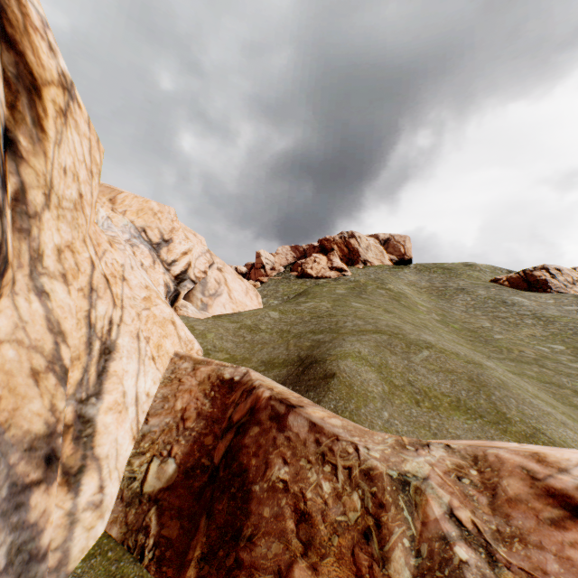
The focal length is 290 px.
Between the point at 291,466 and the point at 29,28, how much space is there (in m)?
8.37

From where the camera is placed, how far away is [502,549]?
3646 mm

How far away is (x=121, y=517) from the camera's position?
5.77 meters

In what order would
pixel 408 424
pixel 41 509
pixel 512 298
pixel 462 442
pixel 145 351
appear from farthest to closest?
pixel 512 298 → pixel 145 351 → pixel 408 424 → pixel 462 442 → pixel 41 509

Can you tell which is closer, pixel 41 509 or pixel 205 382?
pixel 41 509

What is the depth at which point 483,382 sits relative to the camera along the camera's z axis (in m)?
9.43

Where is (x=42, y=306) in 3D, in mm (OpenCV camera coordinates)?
(-3899, 279, 4578)

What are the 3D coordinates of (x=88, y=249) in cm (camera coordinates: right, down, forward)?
(-469, -92, 674)

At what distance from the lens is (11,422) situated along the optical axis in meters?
3.48

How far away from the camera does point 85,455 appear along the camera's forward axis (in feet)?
19.2

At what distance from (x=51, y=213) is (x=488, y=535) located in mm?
8286

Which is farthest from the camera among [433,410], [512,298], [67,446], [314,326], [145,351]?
[512,298]

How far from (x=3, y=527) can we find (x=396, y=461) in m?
5.18

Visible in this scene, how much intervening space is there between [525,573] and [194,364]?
9088 millimetres

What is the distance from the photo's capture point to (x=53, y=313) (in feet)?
15.8

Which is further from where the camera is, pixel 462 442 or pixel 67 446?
pixel 462 442

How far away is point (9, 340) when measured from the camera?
3738 mm

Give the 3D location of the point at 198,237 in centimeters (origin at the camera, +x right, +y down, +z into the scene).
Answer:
(-671, -384, 2136)

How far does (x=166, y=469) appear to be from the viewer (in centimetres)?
648

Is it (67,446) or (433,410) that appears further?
(433,410)

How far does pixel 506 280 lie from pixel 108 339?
6228cm

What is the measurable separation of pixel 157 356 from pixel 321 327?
331 inches

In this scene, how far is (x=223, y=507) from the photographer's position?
16.1 feet
